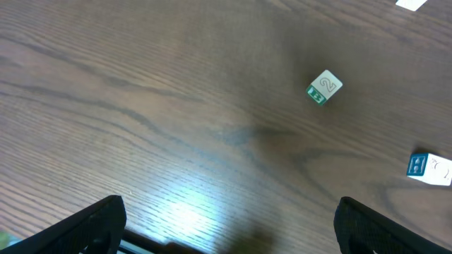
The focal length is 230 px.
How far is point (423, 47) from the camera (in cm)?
32.8
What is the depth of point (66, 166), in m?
0.329
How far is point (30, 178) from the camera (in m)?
0.328
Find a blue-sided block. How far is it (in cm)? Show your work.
Pixel: (418, 159)
Endpoints: (415, 176), (419, 154)
Span in the image = sqrt((419 - 415)**2 + (176 - 154)**2) = 22 px
Actual span ~ 2.9 cm
Distance from the camera = focal length * actual span / span in the image = 230 * 2.9 / 22 = 30.3 cm
